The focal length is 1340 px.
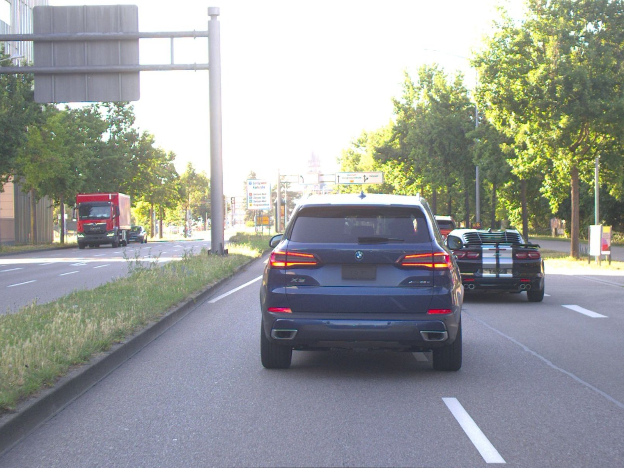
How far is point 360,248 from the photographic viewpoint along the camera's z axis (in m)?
11.8

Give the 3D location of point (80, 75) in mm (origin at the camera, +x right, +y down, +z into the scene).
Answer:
(-7197, -4907, 41602)

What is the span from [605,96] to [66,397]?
33716 mm

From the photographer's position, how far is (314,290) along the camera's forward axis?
11.9 m

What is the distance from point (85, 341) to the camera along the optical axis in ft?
39.5

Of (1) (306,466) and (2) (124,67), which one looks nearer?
(1) (306,466)

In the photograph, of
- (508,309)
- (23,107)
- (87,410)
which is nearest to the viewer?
(87,410)

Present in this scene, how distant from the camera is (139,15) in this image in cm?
4150

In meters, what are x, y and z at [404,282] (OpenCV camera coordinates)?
(0.82, 0.43, 11.84)

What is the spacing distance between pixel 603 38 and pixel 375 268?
31.7m

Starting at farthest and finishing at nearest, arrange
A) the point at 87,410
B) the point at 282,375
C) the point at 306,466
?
the point at 282,375
the point at 87,410
the point at 306,466

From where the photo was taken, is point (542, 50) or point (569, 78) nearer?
point (569, 78)

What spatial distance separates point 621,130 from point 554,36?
3845mm

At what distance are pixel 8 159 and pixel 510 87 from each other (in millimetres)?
36658

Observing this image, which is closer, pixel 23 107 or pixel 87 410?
pixel 87 410

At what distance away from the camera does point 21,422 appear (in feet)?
28.7

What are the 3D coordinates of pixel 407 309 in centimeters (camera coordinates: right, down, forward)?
(85, 66, 1178)

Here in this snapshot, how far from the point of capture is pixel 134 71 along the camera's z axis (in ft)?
136

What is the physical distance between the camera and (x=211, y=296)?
76.1ft

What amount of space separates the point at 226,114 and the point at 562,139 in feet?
34.6

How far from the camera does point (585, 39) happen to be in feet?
139

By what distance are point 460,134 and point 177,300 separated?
5222 centimetres

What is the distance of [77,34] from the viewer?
4128 cm
